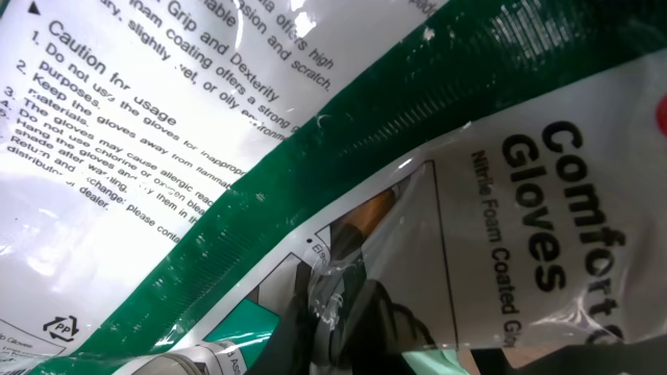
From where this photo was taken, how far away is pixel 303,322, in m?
0.077 meters
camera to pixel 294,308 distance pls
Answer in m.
0.081 meters
